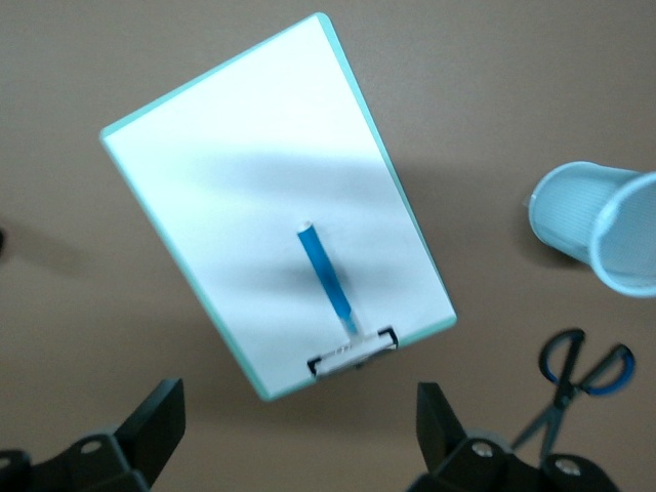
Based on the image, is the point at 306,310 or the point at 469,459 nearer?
the point at 469,459

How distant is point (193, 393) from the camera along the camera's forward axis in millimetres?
424

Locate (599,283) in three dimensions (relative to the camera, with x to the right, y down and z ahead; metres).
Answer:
(0.264, 0.035, 0.386)

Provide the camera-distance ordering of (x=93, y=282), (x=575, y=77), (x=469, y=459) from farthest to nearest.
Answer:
(x=93, y=282)
(x=575, y=77)
(x=469, y=459)

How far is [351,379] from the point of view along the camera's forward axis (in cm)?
41.8

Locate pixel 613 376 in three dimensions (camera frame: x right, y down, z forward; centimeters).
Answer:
(29.8, 13.6, 41.4)

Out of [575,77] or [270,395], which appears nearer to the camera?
[575,77]

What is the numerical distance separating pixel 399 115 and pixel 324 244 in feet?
0.44

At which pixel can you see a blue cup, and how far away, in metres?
(600, 227), 0.269 metres

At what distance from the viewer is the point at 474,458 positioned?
0.332 feet

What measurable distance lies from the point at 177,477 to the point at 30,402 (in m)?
0.18

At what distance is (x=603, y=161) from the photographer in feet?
1.16

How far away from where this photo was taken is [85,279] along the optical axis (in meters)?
0.39

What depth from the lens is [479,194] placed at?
0.36 metres

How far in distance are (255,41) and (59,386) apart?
40.6 centimetres

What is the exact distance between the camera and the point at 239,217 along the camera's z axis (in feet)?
1.21

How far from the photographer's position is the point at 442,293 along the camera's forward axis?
388 millimetres

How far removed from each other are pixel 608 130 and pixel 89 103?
454 mm
